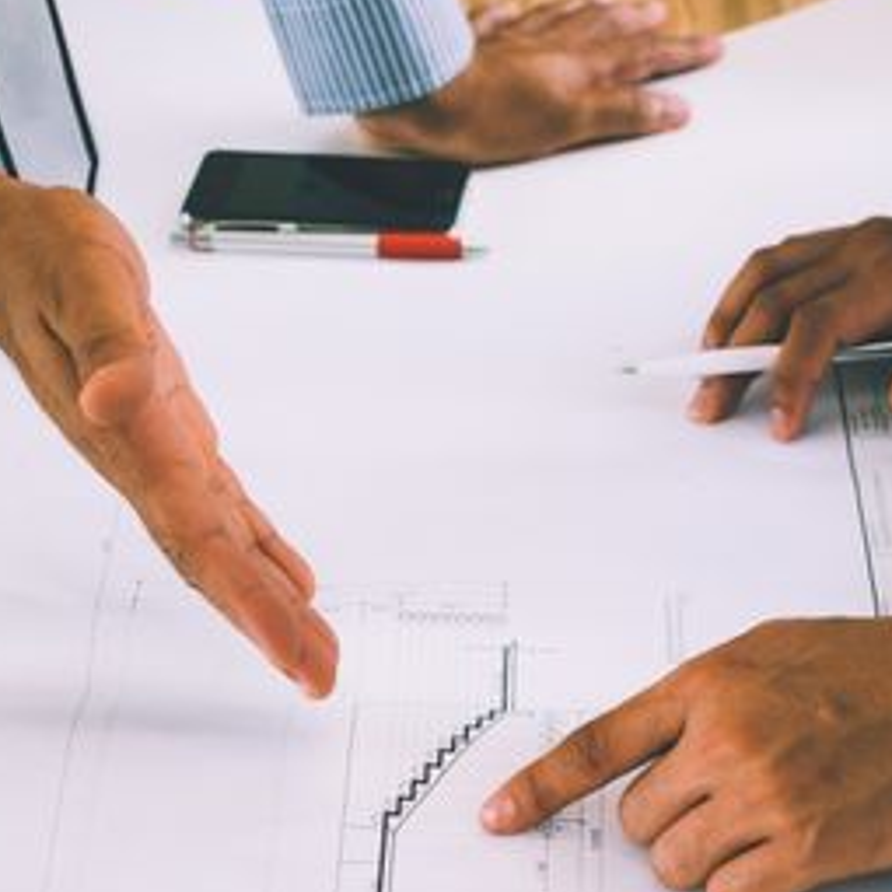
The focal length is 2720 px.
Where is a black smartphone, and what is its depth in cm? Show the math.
Location: (323, 190)
Opposite edges: (194, 190), (463, 194)
Apparent size = √((463 - 194)² + (194 - 190)²) = 269 px
True size ≈ 13.3 cm
Depth = focal length × true size / apparent size = 2720 × 13.3 / 269 = 134.5 cm
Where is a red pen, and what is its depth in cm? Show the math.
Location: (330, 243)
Opposite edges: (187, 239), (484, 250)
Apparent size = √((484 - 187)² + (250 - 239)²) = 297 px
True size ≈ 14.3 cm
Depth = focal length × true size / apparent size = 2720 × 14.3 / 297 = 131.0 cm
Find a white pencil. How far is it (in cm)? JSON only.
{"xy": [764, 358], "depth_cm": 120.2}
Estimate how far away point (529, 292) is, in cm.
128.0
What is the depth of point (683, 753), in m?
1.05
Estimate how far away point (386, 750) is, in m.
1.08
